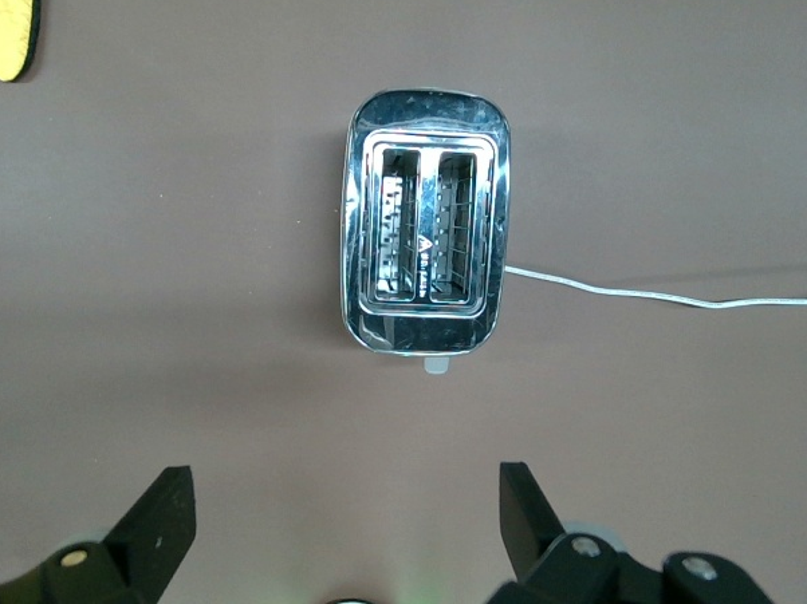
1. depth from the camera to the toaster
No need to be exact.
Roughly 483 millimetres.
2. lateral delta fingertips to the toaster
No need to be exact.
55 millimetres right.
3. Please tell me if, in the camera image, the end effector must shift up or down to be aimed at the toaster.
Up.
